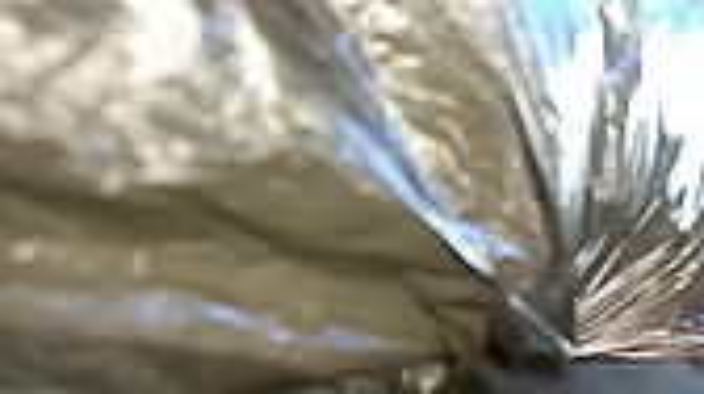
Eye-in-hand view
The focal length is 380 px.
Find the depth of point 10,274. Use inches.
3.9in
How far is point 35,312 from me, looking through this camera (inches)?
4.1in
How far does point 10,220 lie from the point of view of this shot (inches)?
3.9in
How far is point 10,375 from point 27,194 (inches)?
1.9in
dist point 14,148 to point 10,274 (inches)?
1.3in
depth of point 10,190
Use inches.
3.9in
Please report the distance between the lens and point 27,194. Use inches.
4.0in
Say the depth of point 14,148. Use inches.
3.9in
